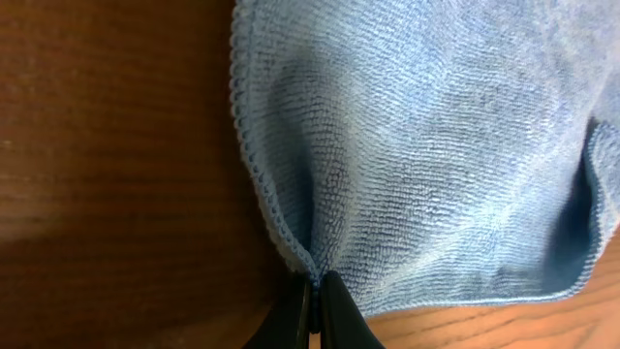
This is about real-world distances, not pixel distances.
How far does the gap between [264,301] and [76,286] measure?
48mm

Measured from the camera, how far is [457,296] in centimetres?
13.4

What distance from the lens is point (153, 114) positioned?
0.258 feet

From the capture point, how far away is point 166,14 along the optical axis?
0.079 m

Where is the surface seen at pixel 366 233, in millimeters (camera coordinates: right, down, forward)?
(18, 20, 107)

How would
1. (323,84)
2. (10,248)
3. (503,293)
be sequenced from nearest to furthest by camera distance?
(10,248)
(323,84)
(503,293)

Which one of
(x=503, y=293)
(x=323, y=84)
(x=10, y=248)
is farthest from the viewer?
(x=503, y=293)

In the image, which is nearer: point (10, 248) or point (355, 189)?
point (10, 248)

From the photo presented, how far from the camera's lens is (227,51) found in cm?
8.6

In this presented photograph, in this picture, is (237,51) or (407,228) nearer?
(237,51)

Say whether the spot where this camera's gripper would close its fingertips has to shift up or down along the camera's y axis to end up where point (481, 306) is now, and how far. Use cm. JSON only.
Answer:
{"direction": "down", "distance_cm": 3.1}

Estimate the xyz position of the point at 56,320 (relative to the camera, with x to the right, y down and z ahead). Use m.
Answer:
(-0.058, 0.033, 0.070)

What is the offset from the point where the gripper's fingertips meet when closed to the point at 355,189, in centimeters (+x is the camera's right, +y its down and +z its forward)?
(1.5, -2.9, 0.9)

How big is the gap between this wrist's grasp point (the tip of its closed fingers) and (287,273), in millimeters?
8

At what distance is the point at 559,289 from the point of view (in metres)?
0.155

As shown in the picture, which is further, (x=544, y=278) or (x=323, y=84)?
(x=544, y=278)

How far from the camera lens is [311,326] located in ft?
0.281

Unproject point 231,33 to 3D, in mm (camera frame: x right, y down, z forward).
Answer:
(-23, -39, 86)

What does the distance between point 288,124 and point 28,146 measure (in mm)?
61

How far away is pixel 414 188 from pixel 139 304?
93 mm

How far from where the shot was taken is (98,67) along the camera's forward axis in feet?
0.238

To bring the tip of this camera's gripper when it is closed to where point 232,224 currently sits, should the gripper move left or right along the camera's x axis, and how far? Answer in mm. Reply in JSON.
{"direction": "left", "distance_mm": 22}

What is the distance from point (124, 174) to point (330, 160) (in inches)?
2.21

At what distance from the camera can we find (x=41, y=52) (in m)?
0.067

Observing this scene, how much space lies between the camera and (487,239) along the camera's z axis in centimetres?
14.1

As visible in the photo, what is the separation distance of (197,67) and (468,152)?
0.348 feet

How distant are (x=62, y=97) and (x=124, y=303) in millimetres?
51
